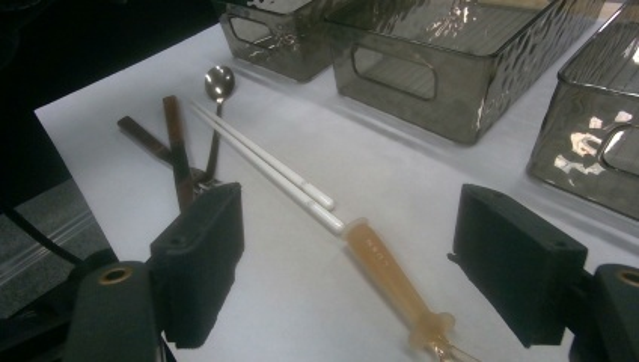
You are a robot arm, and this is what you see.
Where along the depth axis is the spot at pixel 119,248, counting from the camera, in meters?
Looks like 0.252 m.

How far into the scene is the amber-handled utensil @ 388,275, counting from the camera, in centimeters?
Depth: 18.9 cm.

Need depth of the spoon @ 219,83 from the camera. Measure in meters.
Its depth is about 0.379 m.

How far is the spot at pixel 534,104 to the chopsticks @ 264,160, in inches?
9.3 in or so.

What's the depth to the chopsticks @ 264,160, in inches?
11.4 in, roughly.

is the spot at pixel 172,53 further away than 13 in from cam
Yes

